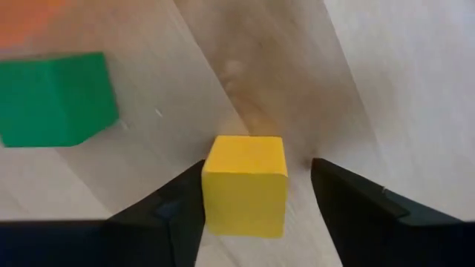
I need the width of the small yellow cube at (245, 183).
3.0 centimetres
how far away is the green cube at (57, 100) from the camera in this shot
7.8 centimetres
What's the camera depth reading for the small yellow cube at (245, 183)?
8.2 centimetres
